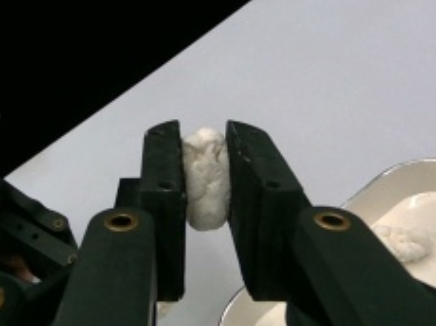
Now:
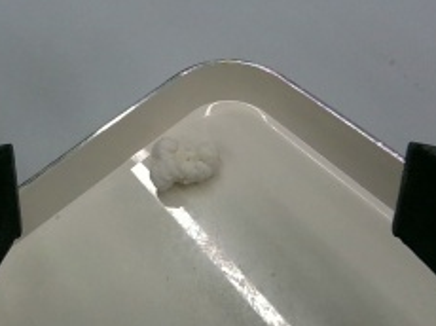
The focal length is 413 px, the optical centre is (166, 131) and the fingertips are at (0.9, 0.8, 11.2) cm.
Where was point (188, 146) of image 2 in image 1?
[399, 231]
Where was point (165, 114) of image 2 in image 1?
[375, 207]
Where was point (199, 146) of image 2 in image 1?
[410, 231]
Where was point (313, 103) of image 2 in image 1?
out of view
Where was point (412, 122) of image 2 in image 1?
out of view
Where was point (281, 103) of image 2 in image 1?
out of view
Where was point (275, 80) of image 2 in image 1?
out of view
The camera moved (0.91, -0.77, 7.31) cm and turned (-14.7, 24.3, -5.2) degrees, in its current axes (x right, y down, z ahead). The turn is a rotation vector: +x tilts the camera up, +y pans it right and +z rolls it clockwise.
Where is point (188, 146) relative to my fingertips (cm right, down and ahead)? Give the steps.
Match in image 1: (399, 231)
Lens distortion: small
Corrected for the turn = (399, 231) rotated by (14.7, -24.3, 5.2) degrees = (195, 127)
Parallax in y = 127 − 146 = -19 px
Pixels from centre = 127 − 131 = -4 px
Depth = (focal length × move down − pixels from centre × move ahead) ÷ parallax = (413 × (-0.77) − (-4) × 7.31) ÷ (-19) = (-318.01 − (-29.24)) ÷ (-19) = -288.77 ÷ (-19) = 15.2 cm
Right of the camera = (x − centre x) × depth ÷ focal length = (188 − 166) × 15.2 ÷ 413 = 0.8 cm
Down from the camera = (y − centre y) × depth ÷ focal length = (146 − 131) × 15.2 ÷ 413 = 0.6 cm
Offset = (right, down, depth) − fingertips = (0.8, 0.6, 15.2) − (0.9, 0.8, 11.2) = (-0.1, -0.2, 4.0) cm
Between the fingers? no
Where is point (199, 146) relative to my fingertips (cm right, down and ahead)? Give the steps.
Match in image 1: (410, 231)
Lens distortion: small
Corrected for the turn = (410, 231) rotated by (14.7, -24.3, 5.2) degrees = (204, 127)
Parallax in y = 127 − 146 = -19 px
Pixels from centre = 127 − 131 = -4 px
Depth = (focal length × move down − pixels from centre × move ahead) ÷ parallax = (413 × (-0.77) − (-4) × 7.31) ÷ (-19) = (-318.01 − (-29.24)) ÷ (-19) = -288.77 ÷ (-19) = 15.2 cm
Right of the camera = (x − centre x) × depth ÷ focal length = (199 − 166) × 15.2 ÷ 413 = 1.2 cm
Down from the camera = (y − centre y) × depth ÷ focal length = (146 − 131) × 15.2 ÷ 413 = 0.6 cm
Offset = (right, down, depth) − fingertips = (1.2, 0.6, 15.2) − (0.9, 0.8, 11.2) = (0.3, -0.2, 4.0) cm
Between the fingers? no
